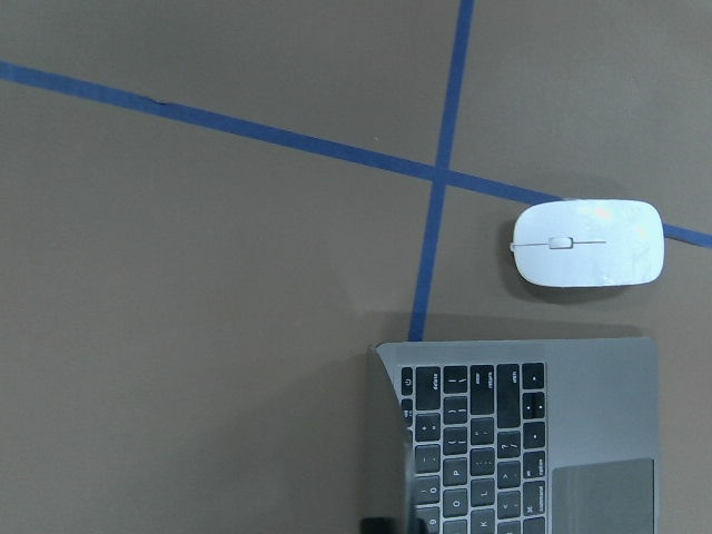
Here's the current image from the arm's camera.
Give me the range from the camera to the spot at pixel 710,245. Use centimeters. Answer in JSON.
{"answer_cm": 38.5}
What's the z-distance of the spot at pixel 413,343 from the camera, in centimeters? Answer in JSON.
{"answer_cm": 29.9}
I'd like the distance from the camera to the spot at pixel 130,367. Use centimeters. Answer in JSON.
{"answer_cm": 30.0}
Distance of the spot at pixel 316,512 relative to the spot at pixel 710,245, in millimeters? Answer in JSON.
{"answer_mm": 341}
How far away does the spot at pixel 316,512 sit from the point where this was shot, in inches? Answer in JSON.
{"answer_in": 12.6}
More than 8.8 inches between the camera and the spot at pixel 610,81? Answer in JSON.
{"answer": true}
